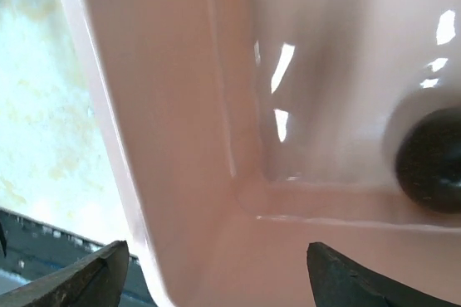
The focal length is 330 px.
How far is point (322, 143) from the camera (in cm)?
25.6
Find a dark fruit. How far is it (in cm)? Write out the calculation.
Position in the image: (443, 167)
Edge pixels: (443, 109), (443, 212)
Size in the image = 212 − 109 = 103 px
True size ≈ 6.1 cm
Depth = focal length × true size ÷ size in the image = 330 × 6.1 ÷ 103 = 19.5 cm
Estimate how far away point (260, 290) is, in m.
0.19
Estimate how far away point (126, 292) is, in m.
0.42
